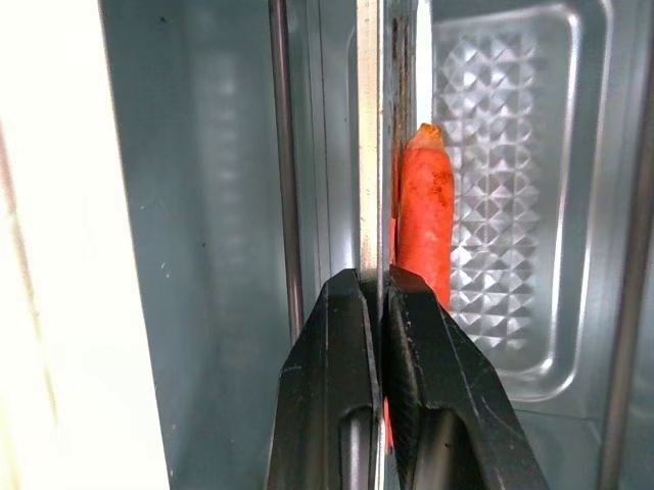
1. Tell me the distance from the viewpoint to point (528,121).
Approximately 236 millimeters.
2. Tell me the distance from the viewpoint to point (290,400).
Approximately 61 millimeters.
3. Tell me the distance from the viewpoint to point (408,446).
Approximately 64 millimeters.
4. Tell me the distance from the viewpoint to point (529,118).
Approximately 235 millimeters.
5. Tell me the distance from the viewpoint to point (502,391).
Approximately 62 millimeters.
